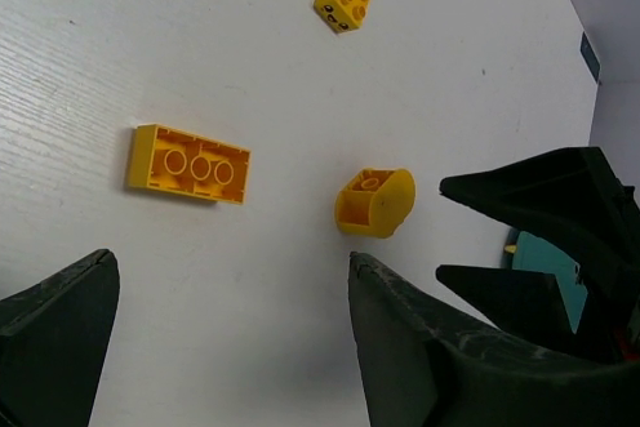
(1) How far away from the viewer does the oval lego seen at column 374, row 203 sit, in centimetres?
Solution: 35.9 centimetres
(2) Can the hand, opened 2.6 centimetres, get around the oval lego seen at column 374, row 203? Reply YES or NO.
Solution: NO
